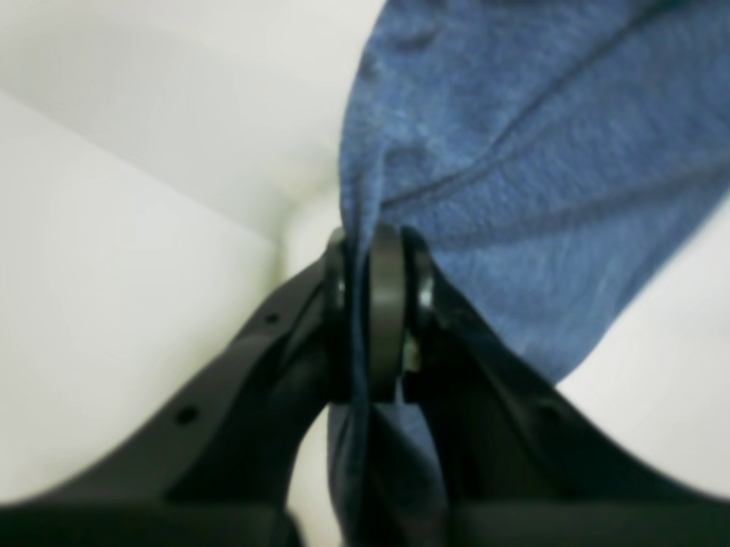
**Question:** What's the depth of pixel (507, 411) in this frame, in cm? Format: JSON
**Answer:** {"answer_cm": 6.2}

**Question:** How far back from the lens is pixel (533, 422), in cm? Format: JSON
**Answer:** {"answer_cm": 6.0}

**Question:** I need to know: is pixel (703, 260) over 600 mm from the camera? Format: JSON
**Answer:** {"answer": false}

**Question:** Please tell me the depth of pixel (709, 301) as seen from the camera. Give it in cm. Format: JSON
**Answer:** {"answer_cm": 31.5}

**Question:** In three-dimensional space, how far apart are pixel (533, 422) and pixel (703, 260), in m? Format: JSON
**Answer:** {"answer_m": 0.370}

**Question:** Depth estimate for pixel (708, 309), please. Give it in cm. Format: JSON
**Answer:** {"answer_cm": 31.3}

